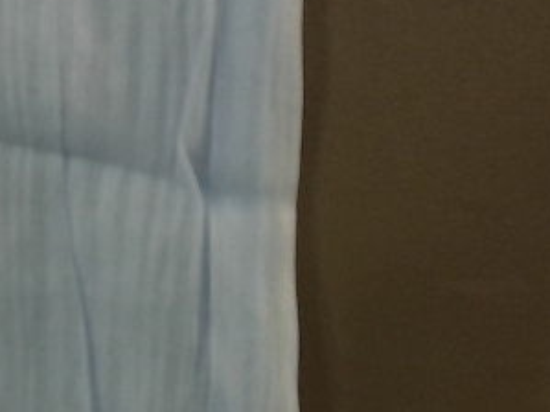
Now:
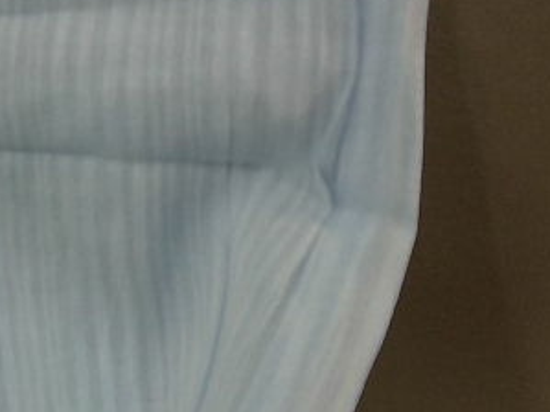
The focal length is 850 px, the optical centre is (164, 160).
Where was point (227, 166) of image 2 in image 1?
[59, 144]
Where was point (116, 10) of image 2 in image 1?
out of view
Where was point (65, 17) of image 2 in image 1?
out of view
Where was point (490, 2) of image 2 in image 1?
out of view
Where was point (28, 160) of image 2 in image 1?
out of view
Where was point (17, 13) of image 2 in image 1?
out of view
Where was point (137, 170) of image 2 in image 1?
out of view
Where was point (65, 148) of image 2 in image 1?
out of view
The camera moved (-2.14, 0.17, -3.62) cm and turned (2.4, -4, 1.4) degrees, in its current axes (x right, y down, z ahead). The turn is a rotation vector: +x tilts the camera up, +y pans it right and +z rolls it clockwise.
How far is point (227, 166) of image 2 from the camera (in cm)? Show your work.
Match in image 1: (59, 144)
Lens distortion: small
Corrected for the turn = (59, 144) rotated by (-2.4, 4, -1.4) degrees = (119, 181)
Shift in x = 119 - 227 = -108 px
Pixels from centre = 119 - 164 = -45 px
Depth = (focal length * move right - pixels from centre * move ahead) / shift = (850 * (-2.14) - (-45) * (-3.62)) / (-108) = (-1819 - 162.9) / (-108) = -1981.9 / (-108) = 18.4 cm
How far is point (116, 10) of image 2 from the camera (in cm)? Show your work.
Match in image 1: out of view, so can't triangulate
Depth by eye ~ 17.8 cm
